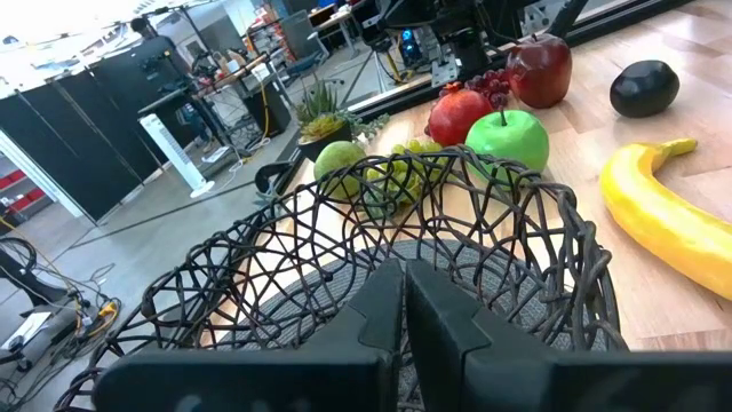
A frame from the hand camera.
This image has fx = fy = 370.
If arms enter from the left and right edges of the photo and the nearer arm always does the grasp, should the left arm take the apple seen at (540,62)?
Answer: no
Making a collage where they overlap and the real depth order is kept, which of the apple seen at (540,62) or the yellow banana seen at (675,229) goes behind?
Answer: the apple
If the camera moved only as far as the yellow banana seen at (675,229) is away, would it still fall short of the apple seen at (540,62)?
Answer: yes
